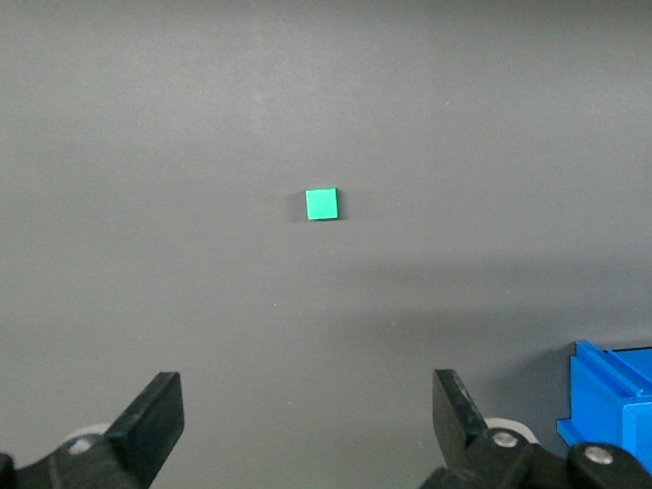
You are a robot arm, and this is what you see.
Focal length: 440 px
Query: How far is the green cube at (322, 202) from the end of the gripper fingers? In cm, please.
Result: 38.8 cm
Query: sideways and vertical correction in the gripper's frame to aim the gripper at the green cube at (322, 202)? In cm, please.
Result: 0.8 cm left, 6.9 cm up
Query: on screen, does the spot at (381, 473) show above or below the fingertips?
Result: below
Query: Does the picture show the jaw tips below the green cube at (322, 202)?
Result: yes
